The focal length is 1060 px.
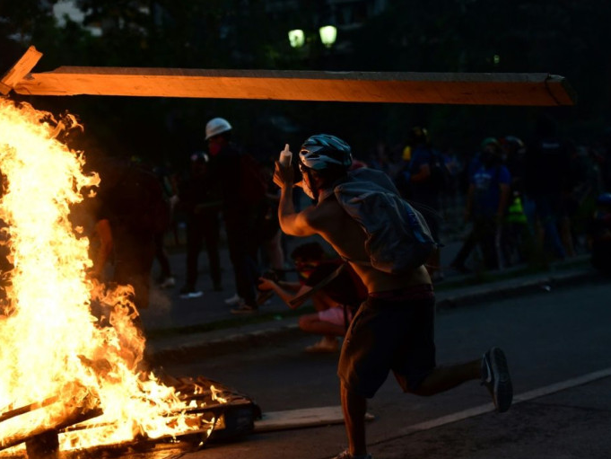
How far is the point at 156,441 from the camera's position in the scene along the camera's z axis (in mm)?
5918

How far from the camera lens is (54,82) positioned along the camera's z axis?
5418mm

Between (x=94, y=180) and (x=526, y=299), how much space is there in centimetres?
699

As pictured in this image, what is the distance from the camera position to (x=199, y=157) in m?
13.4

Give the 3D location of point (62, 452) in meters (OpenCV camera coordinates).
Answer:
(-1.29, 1.18, 5.62)

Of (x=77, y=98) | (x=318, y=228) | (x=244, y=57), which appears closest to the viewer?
(x=318, y=228)

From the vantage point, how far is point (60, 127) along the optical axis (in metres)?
6.07

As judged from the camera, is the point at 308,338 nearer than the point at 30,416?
No

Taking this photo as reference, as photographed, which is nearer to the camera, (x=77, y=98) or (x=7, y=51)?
(x=7, y=51)

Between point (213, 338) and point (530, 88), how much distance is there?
17.4 ft

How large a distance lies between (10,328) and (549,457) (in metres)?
3.03

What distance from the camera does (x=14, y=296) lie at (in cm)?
596

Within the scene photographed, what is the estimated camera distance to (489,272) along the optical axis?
14.1 meters

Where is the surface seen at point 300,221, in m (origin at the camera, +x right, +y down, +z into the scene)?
(-0.03, -0.04, 5.37)

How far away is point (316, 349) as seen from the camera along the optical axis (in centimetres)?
929

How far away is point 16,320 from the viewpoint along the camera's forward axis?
19.4 feet

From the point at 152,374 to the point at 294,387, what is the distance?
1651 millimetres

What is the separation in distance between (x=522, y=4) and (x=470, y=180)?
33.7 m

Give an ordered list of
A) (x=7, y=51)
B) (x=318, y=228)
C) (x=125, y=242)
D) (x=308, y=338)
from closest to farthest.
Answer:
(x=318, y=228) → (x=125, y=242) → (x=308, y=338) → (x=7, y=51)

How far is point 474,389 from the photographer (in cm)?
752

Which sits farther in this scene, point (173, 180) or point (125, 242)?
point (173, 180)

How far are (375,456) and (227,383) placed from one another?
2.61m

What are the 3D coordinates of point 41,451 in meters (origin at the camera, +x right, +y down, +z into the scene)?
(-1.37, 1.15, 5.50)
